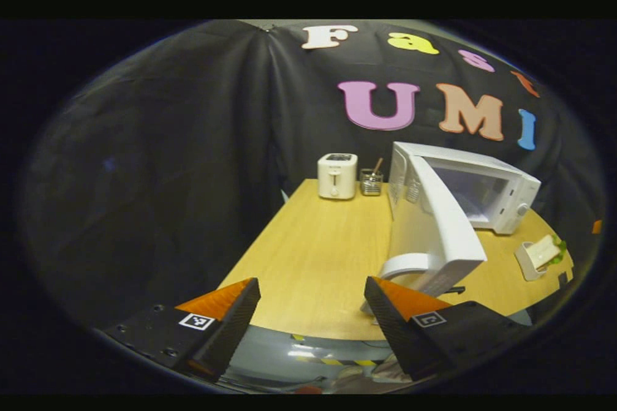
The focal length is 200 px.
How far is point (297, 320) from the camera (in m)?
0.268
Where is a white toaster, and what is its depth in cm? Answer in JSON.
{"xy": [337, 165], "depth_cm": 58.8}
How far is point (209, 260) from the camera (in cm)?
58.1
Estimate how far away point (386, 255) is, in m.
0.403
